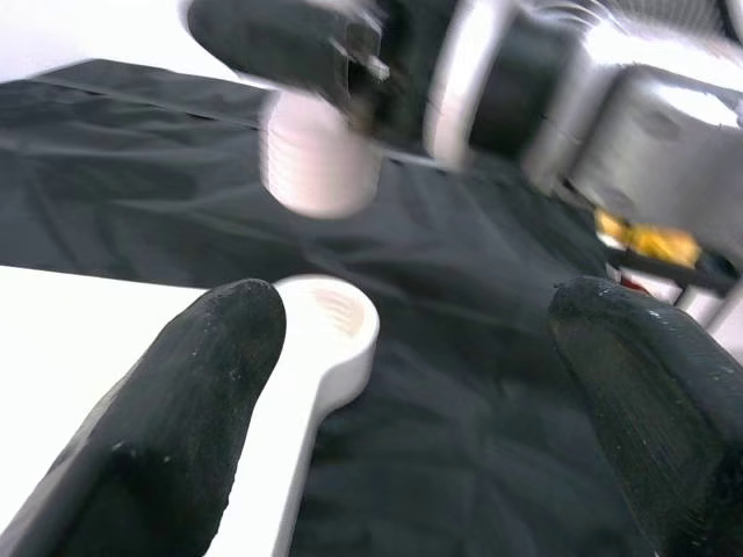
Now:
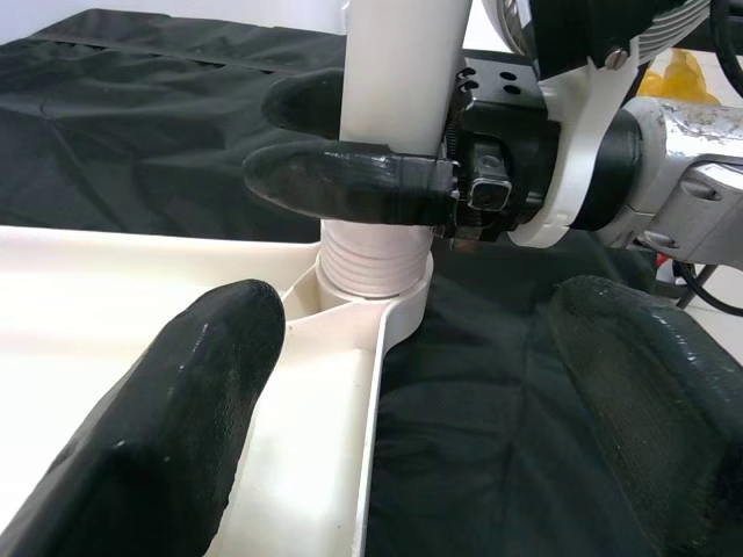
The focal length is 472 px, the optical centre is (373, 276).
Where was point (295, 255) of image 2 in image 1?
hidden
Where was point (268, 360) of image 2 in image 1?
on the gripper
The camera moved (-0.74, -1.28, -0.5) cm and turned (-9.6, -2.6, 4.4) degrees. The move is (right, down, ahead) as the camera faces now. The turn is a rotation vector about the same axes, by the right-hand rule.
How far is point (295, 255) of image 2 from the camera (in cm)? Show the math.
Match in image 1: hidden, so can't triangulate
Depth by eye ≈ 23.2 cm
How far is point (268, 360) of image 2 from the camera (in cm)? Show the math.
Match in image 1: it moves with the camera, so can't triangulate
Depth by eye ≈ 9.3 cm
